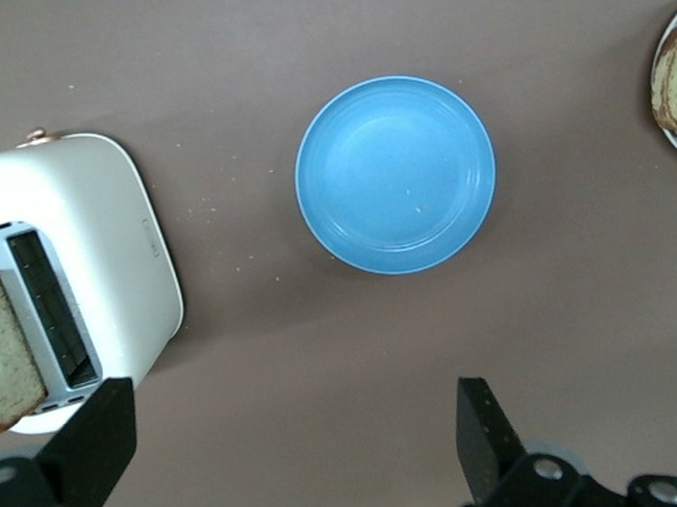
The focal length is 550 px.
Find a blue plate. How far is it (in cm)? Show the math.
Pixel: (394, 161)
Edges: (296, 175), (494, 175)
Span in the image = 494 − 296 = 198 px
Actual span ≈ 19.9 cm
Distance from the camera = focal length × actual span / span in the image = 550 × 19.9 / 198 = 55.3 cm
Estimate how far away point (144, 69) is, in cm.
54.2
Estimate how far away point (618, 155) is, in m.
0.568
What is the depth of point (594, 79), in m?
0.554
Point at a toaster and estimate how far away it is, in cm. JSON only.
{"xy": [54, 210], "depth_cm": 40.1}
